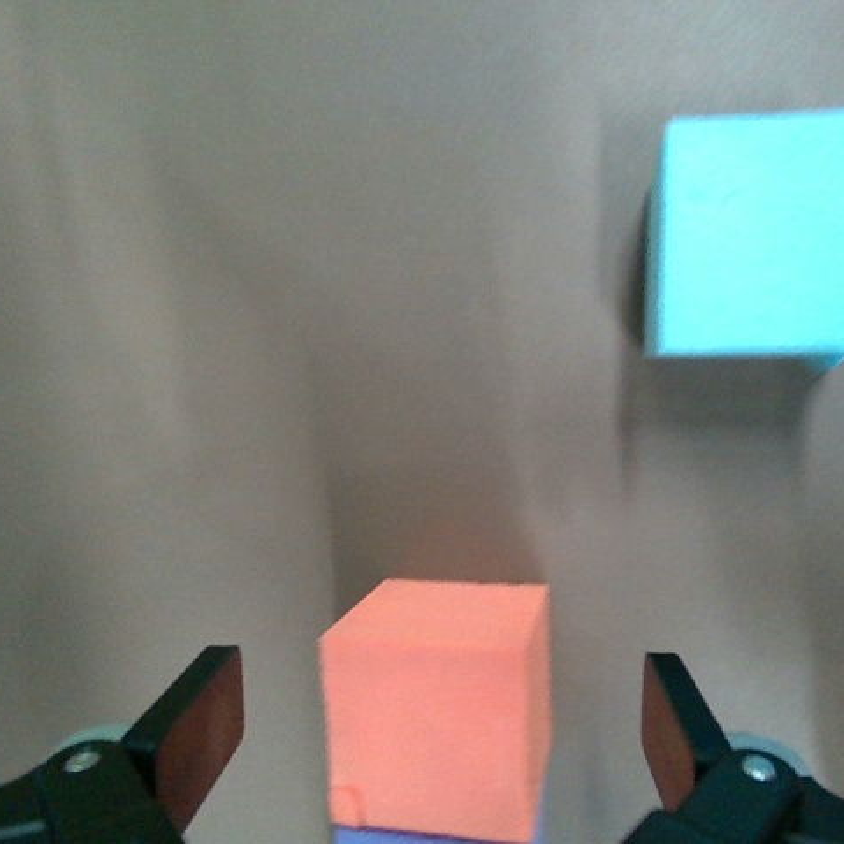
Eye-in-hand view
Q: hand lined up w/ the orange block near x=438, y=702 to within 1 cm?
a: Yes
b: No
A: b
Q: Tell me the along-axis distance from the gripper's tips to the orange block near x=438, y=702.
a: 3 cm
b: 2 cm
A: a
